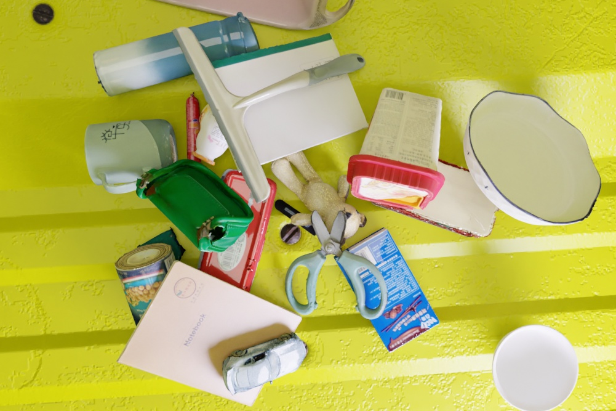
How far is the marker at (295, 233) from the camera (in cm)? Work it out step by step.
Edge pixels: (280, 212), (345, 214)
True size across the line of sight ≈ 9.2 cm
Size in pixels = √((345 − 280)² + (214 − 212)²) = 65 px
Focal length ≈ 560 px
Depth = focal length × true size ÷ size in pixels = 560 × 9.2 ÷ 65 = 79.3 cm
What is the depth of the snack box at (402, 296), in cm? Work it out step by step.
Edge pixels: (359, 241), (414, 338)
True size across the line of sight ≈ 15.7 cm
Size in pixels = √((414 − 359)² + (338 − 241)²) = 112 px
Depth = focal length × true size ÷ size in pixels = 560 × 15.7 ÷ 112 = 78.5 cm
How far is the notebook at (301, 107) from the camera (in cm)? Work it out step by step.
Edge pixels: (243, 120), (351, 81)
True size across the line of sight ≈ 15.7 cm
Size in pixels = √((351 − 243)² + (120 − 81)²) = 115 px
Depth = focal length × true size ÷ size in pixels = 560 × 15.7 ÷ 115 = 76.5 cm
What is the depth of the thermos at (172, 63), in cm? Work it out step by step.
Edge pixels: (96, 76), (255, 33)
True size across the line of sight ≈ 22.7 cm
Size in pixels = √((255 − 96)² + (76 − 33)²) = 165 px
Depth = focal length × true size ÷ size in pixels = 560 × 22.7 ÷ 165 = 77.0 cm
